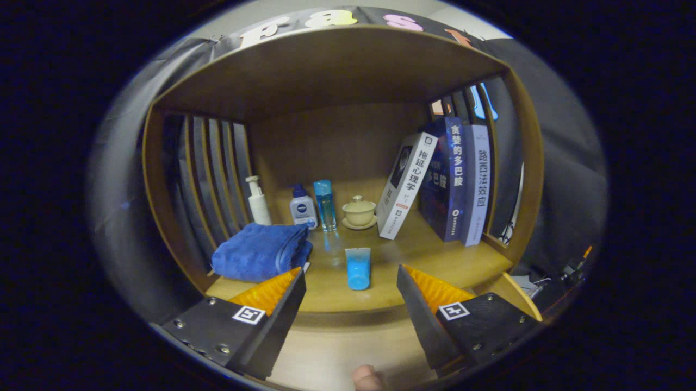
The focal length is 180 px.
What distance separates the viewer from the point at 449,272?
0.226 m

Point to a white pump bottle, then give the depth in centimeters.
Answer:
(258, 200), 37.7 centimeters

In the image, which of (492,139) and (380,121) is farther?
(380,121)

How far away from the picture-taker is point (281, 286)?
10.8cm

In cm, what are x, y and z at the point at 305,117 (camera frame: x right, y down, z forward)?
(-12.8, -26.6, 41.9)

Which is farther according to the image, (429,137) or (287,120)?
(287,120)

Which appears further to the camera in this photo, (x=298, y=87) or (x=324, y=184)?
(x=324, y=184)

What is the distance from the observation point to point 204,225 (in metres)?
0.239

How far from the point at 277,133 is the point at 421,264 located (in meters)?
0.496

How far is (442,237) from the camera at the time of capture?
0.318 m

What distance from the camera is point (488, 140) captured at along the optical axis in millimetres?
223

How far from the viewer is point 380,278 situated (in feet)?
0.796

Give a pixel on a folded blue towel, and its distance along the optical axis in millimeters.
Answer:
[260,252], 235 millimeters

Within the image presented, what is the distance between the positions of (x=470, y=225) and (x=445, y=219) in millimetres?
54

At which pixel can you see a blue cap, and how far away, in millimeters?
[299,190], 421 millimeters

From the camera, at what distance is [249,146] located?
41.9cm

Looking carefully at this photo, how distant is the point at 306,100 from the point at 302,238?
349mm

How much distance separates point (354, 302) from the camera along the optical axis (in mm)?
200

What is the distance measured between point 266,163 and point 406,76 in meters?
0.431

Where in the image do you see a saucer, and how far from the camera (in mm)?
[360, 227], 410 mm

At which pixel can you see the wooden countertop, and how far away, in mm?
[436,256], 275 mm

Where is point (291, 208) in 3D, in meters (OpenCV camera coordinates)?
(-0.150, 0.016, 0.421)

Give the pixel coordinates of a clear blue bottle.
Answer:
[325,206]
